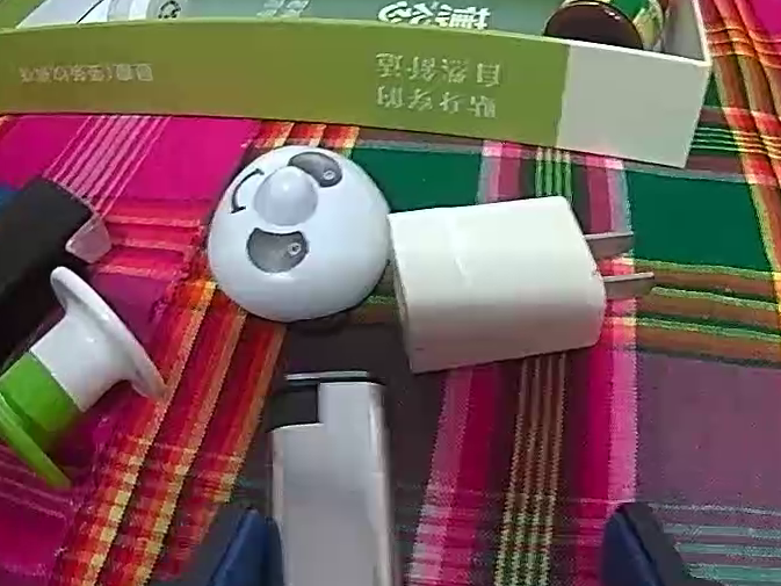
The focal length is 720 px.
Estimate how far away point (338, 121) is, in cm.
19.9
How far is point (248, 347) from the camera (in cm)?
15.1
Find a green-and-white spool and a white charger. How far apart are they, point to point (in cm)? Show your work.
Green-and-white spool: at (49, 380), depth ≈ 11.9 cm
White charger: at (496, 283), depth ≈ 13.5 cm
Gap in the image plane ≈ 8.5 cm
Depth gap = 13.5 - 11.9 = 1.6 cm
Distance = √(gap in the image plane² + depth gap²) = √(8.5² + 1.6²) = 8.6 cm
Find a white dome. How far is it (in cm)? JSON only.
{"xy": [295, 234], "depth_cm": 14.8}
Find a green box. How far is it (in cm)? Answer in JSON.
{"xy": [316, 78], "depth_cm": 18.7}
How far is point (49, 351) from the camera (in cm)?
12.2
